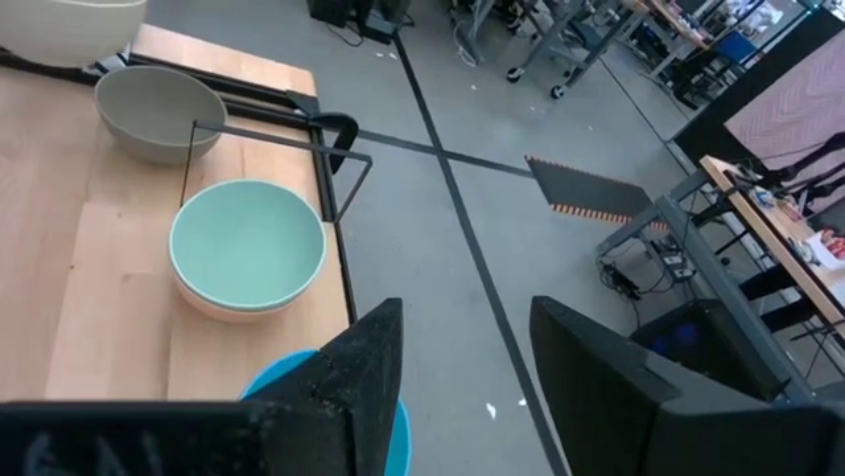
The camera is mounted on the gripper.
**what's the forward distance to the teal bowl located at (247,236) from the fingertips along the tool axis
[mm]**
354 mm

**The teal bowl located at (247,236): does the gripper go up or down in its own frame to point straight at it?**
Down

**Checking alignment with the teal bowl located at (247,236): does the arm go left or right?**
Left

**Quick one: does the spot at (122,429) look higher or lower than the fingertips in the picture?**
Lower

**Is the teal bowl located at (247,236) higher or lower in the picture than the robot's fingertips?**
Higher

